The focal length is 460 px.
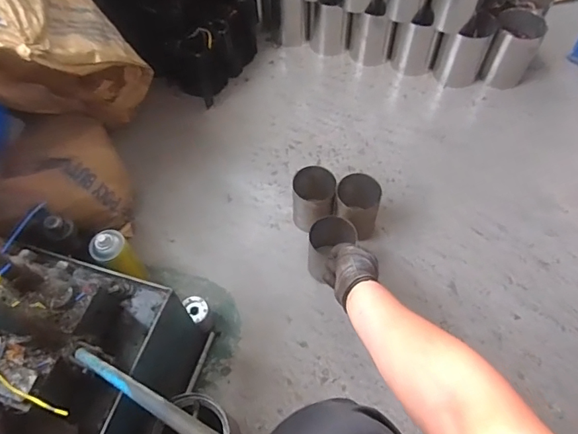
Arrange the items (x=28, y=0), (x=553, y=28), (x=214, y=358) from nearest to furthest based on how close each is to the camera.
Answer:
1. (x=28, y=0)
2. (x=214, y=358)
3. (x=553, y=28)

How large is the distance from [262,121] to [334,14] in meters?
0.355

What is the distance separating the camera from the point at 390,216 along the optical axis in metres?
1.025

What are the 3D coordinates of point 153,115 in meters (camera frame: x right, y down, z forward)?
(-0.343, -0.256, 1.149)

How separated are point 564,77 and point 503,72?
0.188 meters

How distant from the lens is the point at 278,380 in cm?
84.6

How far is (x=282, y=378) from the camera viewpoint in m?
0.849

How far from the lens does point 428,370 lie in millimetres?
468

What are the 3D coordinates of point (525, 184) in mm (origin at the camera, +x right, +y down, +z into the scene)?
(554, -75, 1067)

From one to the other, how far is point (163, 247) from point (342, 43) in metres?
0.763

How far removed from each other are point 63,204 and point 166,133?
0.312 m

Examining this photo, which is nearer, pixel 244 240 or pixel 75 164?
pixel 75 164

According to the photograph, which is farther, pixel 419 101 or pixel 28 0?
pixel 419 101

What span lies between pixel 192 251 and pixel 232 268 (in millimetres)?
100

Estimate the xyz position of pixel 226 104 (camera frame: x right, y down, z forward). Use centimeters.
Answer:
(-16.5, -29.6, 120.1)

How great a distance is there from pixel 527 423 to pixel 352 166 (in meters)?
0.766

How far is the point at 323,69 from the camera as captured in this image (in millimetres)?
1323

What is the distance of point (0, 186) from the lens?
33.81 inches

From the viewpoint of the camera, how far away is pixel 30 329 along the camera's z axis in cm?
51.7

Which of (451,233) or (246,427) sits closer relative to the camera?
(246,427)

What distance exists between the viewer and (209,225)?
3.348ft

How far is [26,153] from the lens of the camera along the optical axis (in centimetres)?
88.6

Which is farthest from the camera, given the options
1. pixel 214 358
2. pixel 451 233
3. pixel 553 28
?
pixel 553 28
